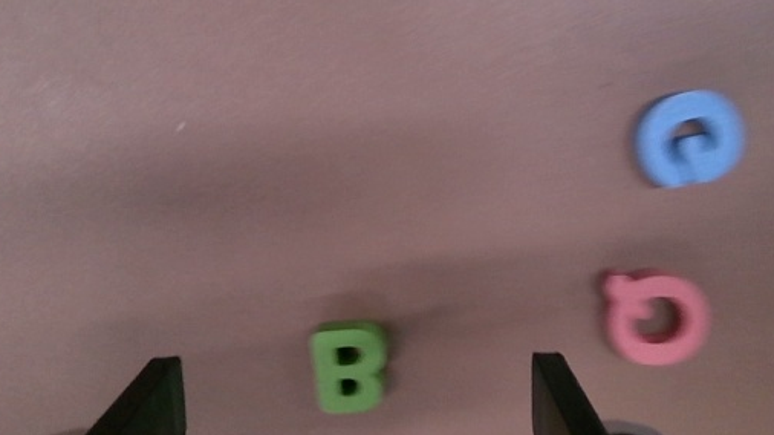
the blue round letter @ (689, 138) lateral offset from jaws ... 11 cm right
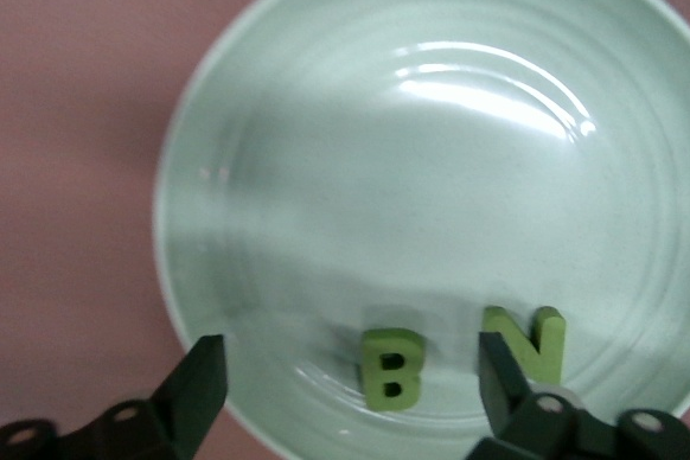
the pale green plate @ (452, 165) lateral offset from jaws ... 4 cm right
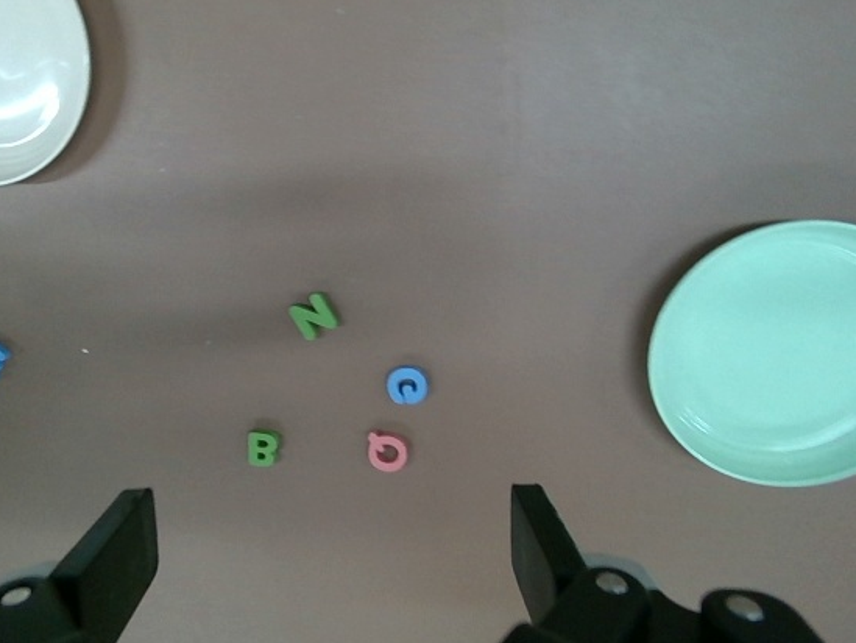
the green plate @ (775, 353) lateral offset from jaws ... 31 cm right
